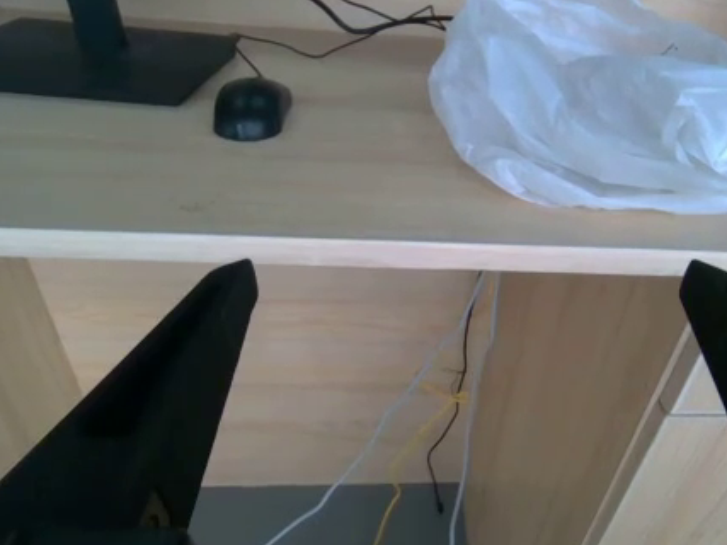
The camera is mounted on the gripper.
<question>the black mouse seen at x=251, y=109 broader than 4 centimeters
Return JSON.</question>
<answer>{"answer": true}</answer>
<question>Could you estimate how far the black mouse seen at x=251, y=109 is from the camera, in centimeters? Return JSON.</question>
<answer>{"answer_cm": 41.6}</answer>
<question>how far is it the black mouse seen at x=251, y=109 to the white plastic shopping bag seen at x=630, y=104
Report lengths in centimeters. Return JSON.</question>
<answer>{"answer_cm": 27.5}</answer>
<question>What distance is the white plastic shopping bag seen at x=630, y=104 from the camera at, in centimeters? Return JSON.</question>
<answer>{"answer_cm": 29.2}</answer>
